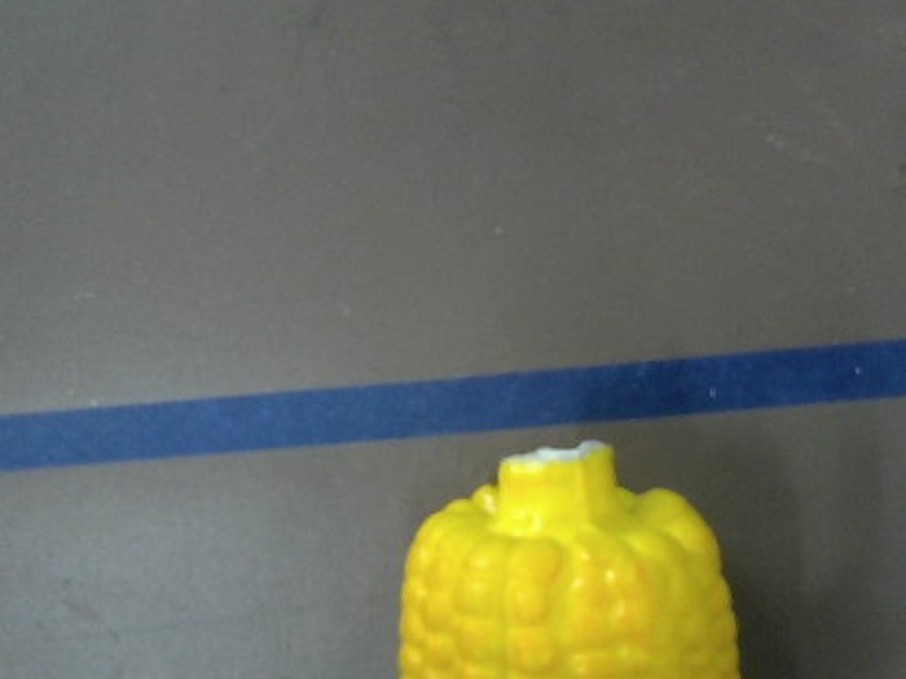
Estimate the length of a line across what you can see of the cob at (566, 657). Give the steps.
Actual span ≈ 5.0 cm
Edge pixels: (398, 657), (738, 657)
Span in the image = 738 - 398 = 340 px
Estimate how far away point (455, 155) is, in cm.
14.4
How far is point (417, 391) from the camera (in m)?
0.150
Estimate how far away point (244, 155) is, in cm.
14.5
